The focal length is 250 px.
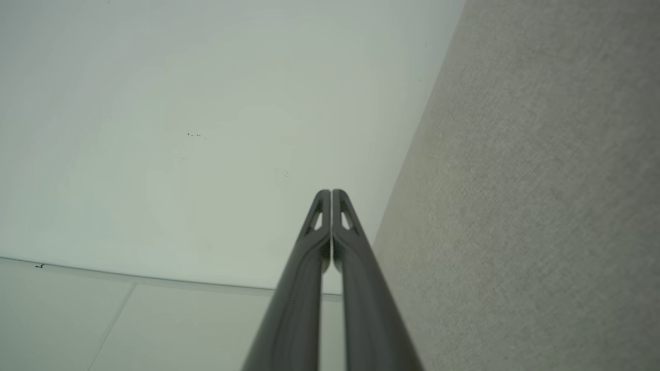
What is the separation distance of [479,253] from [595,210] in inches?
3.74

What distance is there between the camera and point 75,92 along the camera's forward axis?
24.26 inches

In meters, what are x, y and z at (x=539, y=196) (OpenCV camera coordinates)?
(0.140, 0.010, 0.162)

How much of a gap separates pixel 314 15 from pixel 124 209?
2.819 feet

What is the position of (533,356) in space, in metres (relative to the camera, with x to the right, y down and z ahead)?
(0.133, 0.113, 0.153)

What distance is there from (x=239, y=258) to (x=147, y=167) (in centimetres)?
44.5

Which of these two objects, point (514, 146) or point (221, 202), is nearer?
point (514, 146)

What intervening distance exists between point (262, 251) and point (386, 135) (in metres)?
0.610

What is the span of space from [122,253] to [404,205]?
1.017 m

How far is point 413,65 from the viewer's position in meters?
0.542

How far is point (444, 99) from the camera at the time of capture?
1.032ft

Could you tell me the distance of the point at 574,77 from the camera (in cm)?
14.7

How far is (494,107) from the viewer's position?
0.215m

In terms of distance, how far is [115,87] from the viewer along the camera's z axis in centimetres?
60.7

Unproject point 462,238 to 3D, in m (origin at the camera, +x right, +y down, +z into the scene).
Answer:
(0.127, 0.054, 0.236)

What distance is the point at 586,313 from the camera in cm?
12.7

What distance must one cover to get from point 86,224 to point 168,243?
321mm

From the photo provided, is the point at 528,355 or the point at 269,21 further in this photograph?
the point at 269,21

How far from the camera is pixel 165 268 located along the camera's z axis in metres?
0.903

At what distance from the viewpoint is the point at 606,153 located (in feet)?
0.412

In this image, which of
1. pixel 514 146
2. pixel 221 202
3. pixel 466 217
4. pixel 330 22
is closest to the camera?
pixel 514 146

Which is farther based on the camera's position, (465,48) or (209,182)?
(209,182)

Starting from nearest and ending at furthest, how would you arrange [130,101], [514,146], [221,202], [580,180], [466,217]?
[580,180] → [514,146] → [466,217] → [130,101] → [221,202]
